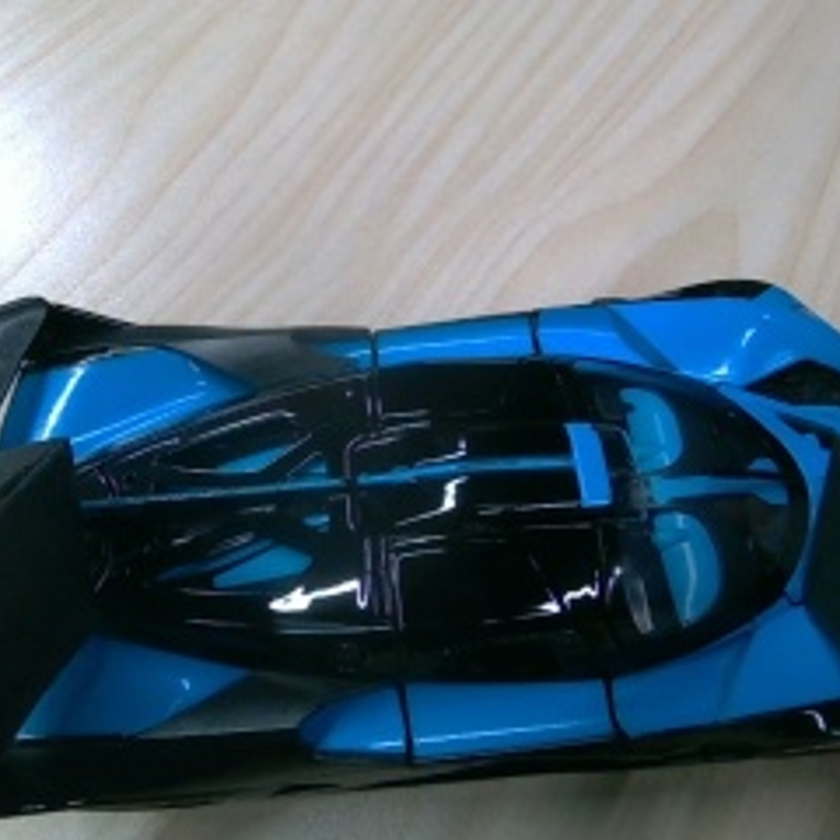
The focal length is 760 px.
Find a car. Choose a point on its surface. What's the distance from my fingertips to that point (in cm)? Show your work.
Where the fingertips would meet: at (436, 470), depth: about 11.4 cm
Car: at (449, 530), depth: about 9.3 cm
Ahead = object depth - fingertip depth = 9.3 - 11.4 = -2.1 cm
Right of the fingertips: about 0.0 cm
Down from the fingertips: about 0.6 cm
Total distance = sqrt(ahead^2 + right^2 + down^2) = sqrt((-2.1)^2 + 0.0^2 + 0.6^2) = 2.2 cm
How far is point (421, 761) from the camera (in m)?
0.09
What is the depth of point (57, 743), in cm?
8.2
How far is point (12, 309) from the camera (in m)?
0.11
